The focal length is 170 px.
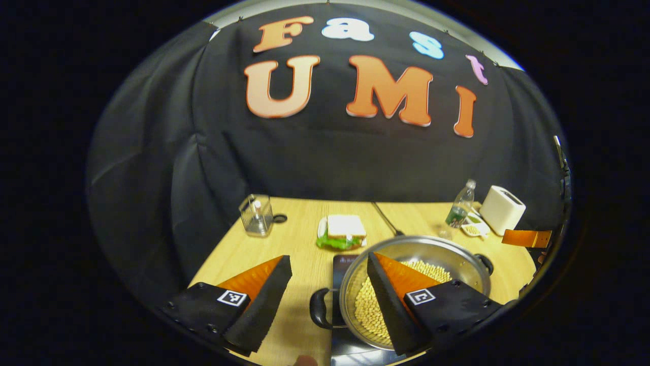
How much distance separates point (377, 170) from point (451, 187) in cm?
39.3

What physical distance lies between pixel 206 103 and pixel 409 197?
3.234 ft

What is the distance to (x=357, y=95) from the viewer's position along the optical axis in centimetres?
43.2

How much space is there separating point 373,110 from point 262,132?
1.278 feet

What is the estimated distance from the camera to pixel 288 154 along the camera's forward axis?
1.816 ft

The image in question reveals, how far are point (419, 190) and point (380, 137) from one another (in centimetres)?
31.0

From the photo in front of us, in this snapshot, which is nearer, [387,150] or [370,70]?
[370,70]

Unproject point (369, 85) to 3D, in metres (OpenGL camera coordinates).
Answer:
(0.142, 0.365, -0.412)

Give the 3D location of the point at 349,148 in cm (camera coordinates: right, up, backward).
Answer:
(8.2, 14.6, -53.5)

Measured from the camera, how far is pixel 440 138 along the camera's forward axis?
1.596 ft

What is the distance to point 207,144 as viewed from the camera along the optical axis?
1.803ft

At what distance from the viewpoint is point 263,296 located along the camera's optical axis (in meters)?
0.067

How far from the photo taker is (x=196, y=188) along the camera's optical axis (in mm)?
593

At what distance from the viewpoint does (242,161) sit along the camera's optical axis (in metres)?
0.576

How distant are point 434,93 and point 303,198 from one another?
2.338 ft

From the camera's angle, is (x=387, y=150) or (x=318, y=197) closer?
(x=387, y=150)

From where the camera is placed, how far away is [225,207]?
725mm

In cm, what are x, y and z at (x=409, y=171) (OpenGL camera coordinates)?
(32.2, 6.5, -56.5)

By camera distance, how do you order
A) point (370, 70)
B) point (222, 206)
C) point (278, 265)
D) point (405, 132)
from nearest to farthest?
point (278, 265), point (370, 70), point (405, 132), point (222, 206)

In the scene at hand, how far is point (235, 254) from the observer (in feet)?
1.147

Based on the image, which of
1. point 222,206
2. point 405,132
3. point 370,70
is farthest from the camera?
point 222,206

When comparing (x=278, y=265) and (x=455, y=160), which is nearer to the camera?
(x=278, y=265)

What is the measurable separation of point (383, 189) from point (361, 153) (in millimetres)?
191
